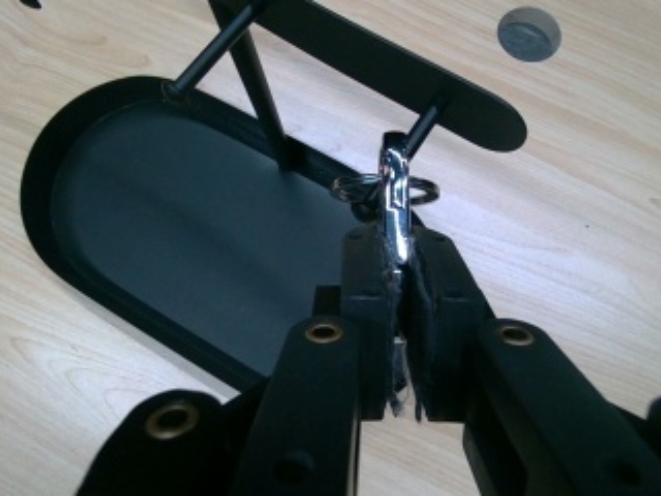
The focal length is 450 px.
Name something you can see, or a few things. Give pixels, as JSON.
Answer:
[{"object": "small ring", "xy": [426, 201]}, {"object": "short peg", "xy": [426, 122]}]

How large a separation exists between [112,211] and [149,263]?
49mm

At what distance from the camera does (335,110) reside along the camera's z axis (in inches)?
13.24

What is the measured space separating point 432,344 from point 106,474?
0.051 metres

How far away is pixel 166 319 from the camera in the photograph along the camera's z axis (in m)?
0.311

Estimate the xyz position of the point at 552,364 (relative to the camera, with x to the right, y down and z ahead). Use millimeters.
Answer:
(32, 17, 63)

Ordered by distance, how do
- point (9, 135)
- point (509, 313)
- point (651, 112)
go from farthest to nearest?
1. point (9, 135)
2. point (651, 112)
3. point (509, 313)

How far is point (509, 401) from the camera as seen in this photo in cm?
5.9

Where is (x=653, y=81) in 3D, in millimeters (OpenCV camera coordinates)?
(245, -126, 324)

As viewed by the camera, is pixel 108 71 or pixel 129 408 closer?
pixel 129 408

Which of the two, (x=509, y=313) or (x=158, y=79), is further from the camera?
(x=158, y=79)

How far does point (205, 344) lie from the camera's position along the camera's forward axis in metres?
0.305

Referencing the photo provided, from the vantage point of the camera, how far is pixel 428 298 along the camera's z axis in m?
0.081

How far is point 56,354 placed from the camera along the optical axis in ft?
1.021

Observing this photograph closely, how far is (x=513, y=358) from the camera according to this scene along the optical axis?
65mm

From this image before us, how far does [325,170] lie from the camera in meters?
0.317

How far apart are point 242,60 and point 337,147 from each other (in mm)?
130

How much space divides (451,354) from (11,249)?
13.91 inches
